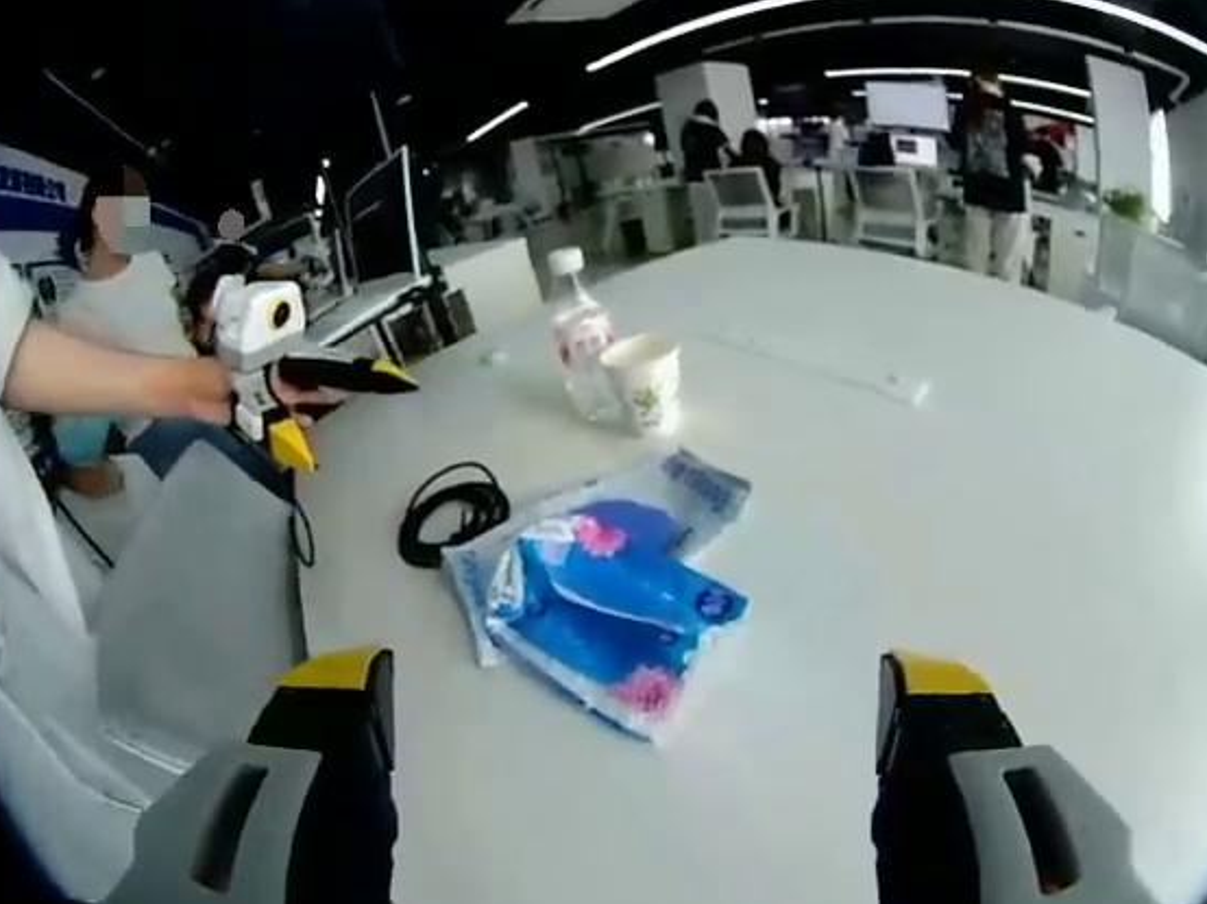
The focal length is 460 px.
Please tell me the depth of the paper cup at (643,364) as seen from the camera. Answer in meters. I'd say 0.385 meters.
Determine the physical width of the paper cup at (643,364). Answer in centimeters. That'd be about 6.1 centimeters.
